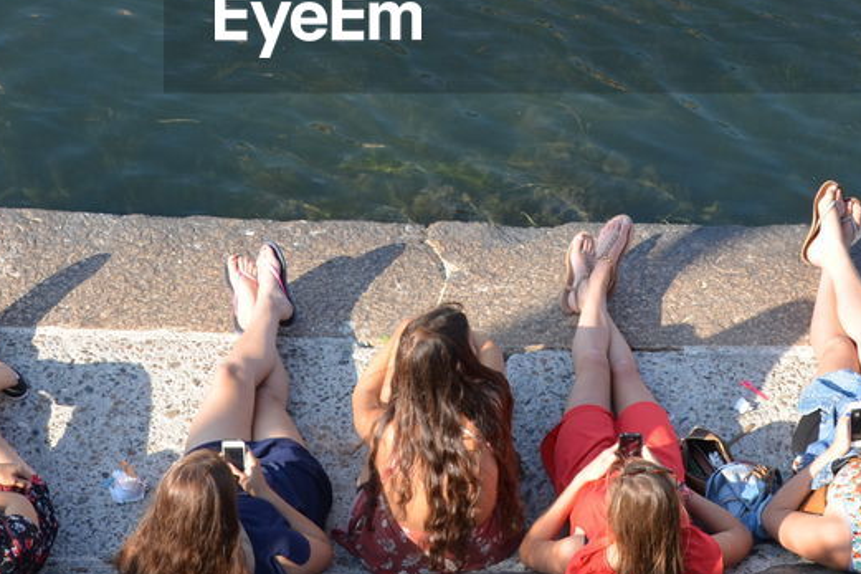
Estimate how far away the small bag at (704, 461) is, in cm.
595.3
